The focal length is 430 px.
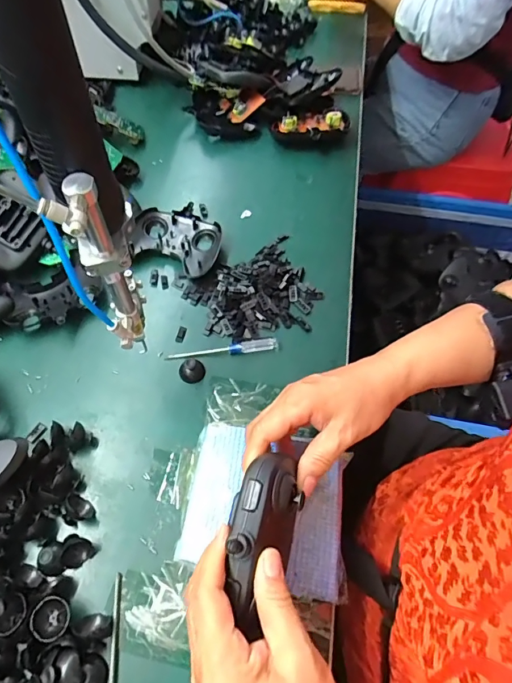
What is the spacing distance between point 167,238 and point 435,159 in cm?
83.7

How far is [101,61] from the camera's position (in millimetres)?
706

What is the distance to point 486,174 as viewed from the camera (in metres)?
1.160

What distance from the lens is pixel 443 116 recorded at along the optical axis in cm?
100.0

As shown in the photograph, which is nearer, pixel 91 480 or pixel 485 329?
pixel 485 329

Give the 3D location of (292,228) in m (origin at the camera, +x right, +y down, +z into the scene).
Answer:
(0.046, -0.150, 0.579)

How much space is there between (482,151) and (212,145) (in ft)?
2.557

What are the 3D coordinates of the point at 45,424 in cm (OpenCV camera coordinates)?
(-20.9, 8.3, 40.8)

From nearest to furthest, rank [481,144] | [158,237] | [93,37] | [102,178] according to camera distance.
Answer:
1. [102,178]
2. [158,237]
3. [93,37]
4. [481,144]

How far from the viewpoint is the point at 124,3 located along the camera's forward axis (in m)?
0.607

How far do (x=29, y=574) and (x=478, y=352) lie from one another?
395mm

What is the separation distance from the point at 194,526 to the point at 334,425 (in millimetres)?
147

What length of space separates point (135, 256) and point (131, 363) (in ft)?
0.495

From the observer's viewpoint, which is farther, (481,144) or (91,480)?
(481,144)

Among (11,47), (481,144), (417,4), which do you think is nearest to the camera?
(11,47)

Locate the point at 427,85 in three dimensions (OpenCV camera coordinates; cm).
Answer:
(36.3, -54.8, 95.8)

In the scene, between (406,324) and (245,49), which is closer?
(245,49)

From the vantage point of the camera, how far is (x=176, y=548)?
0.348 m

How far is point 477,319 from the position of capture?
1.136 feet

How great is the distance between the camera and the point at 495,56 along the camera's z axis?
0.863m

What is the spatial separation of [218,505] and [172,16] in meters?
0.846

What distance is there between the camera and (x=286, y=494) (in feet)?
0.933

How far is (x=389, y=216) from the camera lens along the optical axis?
1176 millimetres
